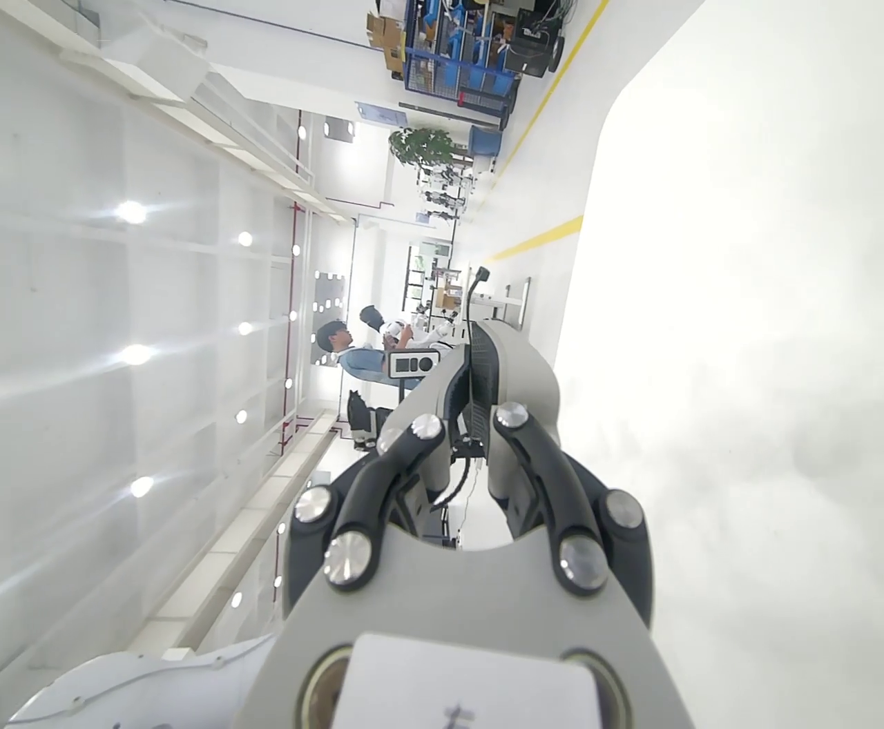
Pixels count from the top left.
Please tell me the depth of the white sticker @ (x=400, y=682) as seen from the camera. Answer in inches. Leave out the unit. 1.7
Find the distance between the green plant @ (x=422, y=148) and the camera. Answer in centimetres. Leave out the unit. 505.6
